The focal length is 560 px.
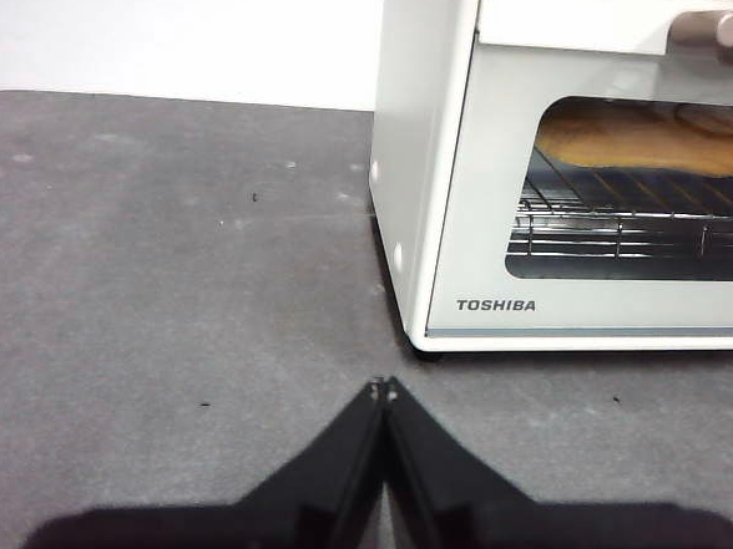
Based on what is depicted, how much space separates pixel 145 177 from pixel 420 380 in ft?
1.051

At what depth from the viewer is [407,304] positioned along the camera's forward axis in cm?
28.8

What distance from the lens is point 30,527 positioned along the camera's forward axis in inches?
8.65

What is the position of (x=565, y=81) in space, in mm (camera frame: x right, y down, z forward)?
(77, -75, 220)

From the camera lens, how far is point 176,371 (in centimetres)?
29.6

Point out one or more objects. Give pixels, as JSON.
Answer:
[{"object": "wire rack", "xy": [635, 224]}]

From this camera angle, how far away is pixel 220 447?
25.8 centimetres

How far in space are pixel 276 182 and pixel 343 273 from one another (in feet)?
0.509

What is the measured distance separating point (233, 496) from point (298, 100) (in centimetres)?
55.2

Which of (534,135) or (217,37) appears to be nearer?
(534,135)

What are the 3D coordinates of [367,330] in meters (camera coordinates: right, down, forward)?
(0.000, 0.034, 0.336)

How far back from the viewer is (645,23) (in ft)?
0.676

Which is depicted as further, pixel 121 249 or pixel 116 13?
pixel 116 13

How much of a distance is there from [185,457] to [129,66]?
0.555 meters

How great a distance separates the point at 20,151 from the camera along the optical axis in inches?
20.46

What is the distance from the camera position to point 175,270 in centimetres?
37.4

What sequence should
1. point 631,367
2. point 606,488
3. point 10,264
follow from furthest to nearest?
point 10,264 → point 631,367 → point 606,488

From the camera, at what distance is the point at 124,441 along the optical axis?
25.6 centimetres
